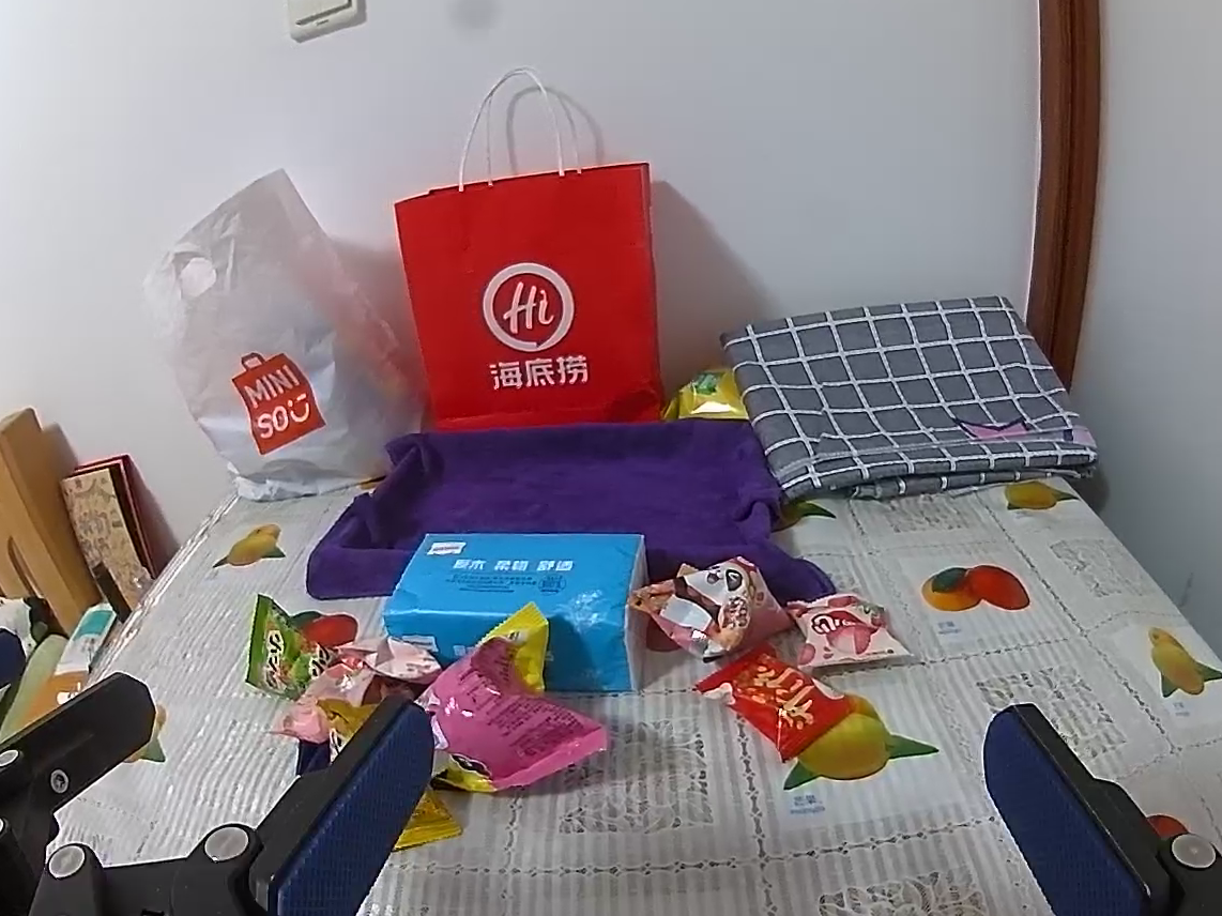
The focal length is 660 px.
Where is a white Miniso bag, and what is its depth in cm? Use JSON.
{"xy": [287, 366], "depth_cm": 52.0}
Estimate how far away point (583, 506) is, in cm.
55.7
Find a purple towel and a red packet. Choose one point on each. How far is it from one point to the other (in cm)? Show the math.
Purple towel: at (691, 487), depth: about 57.3 cm
Red packet: at (787, 704), depth: about 34.5 cm
Gap across the image: about 13.9 cm
Depth gap = 57.3 - 34.5 = 22.8 cm
Total distance = sqrt(gap across the image^2 + depth gap^2) = sqrt(13.9^2 + 22.8^2) = 26.7 cm
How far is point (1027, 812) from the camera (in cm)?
9.0
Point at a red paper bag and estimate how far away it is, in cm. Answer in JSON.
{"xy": [531, 274], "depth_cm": 54.2}
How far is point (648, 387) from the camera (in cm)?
61.5
